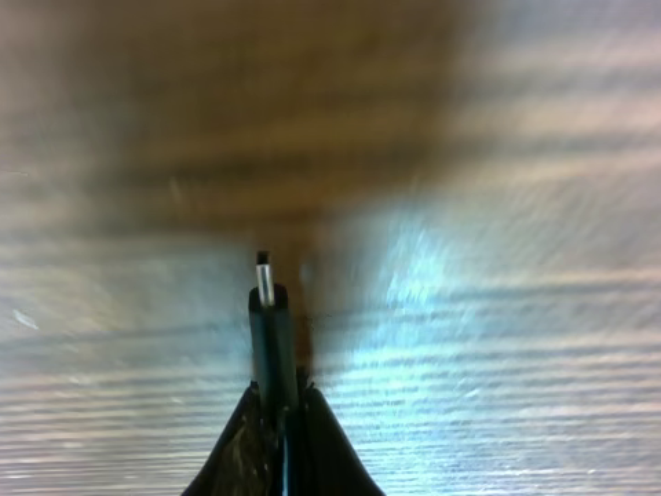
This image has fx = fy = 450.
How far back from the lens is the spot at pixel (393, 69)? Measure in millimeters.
about 70 mm
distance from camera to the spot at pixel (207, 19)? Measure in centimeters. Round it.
about 6 cm
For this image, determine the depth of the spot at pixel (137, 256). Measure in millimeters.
about 85 mm
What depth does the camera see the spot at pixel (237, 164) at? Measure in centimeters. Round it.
about 8 cm
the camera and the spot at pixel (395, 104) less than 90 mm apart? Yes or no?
yes
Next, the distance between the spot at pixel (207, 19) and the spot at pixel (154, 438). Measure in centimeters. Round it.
about 10 cm
